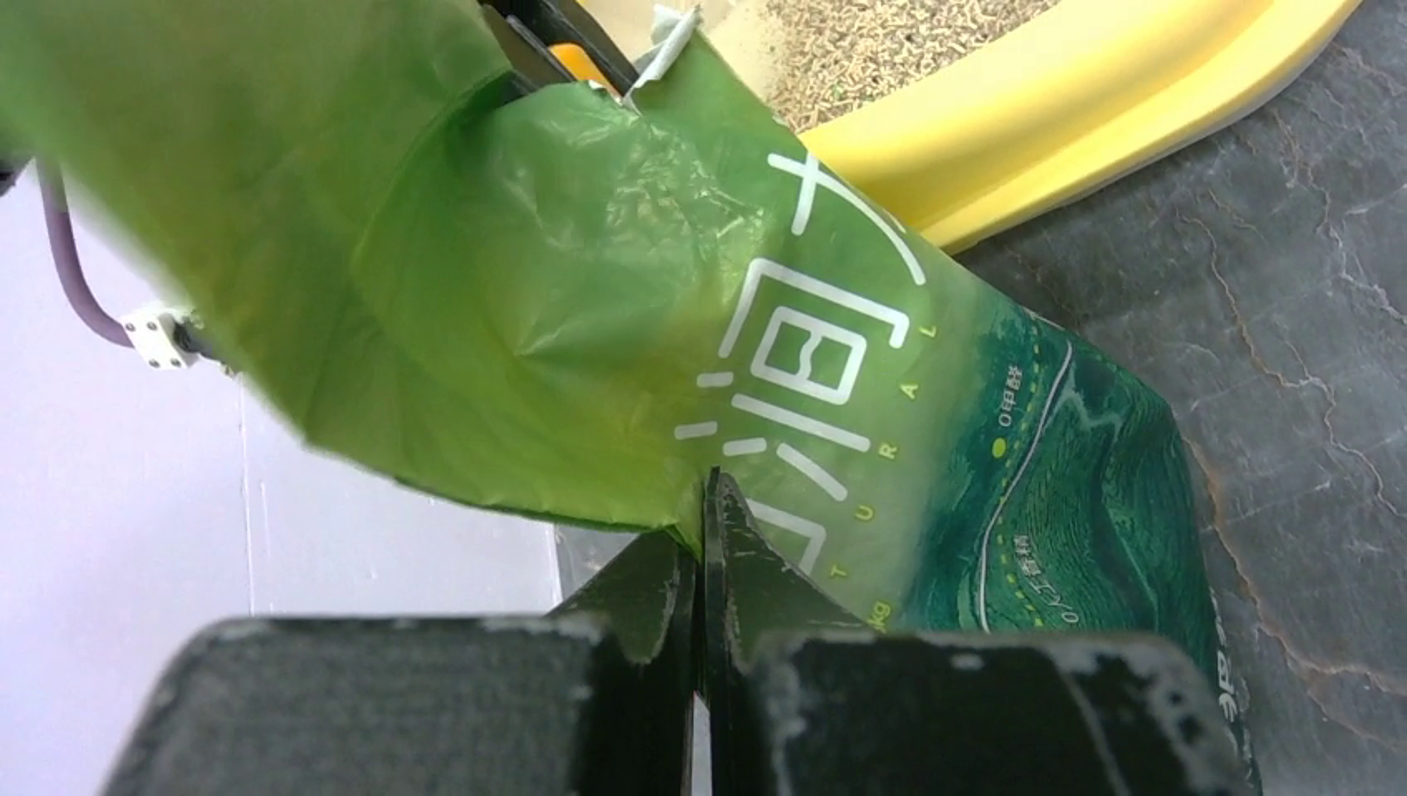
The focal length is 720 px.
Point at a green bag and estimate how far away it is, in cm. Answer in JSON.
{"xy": [559, 297], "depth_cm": 13.8}
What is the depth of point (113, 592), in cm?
47.8
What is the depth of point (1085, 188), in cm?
20.8
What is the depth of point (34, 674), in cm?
44.7
